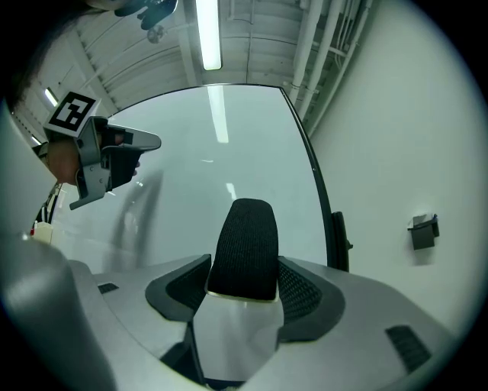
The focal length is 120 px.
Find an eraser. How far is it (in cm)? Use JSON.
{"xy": [245, 246], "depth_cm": 10.8}
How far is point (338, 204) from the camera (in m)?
1.030
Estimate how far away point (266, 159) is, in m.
0.227
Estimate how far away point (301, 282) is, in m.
0.065
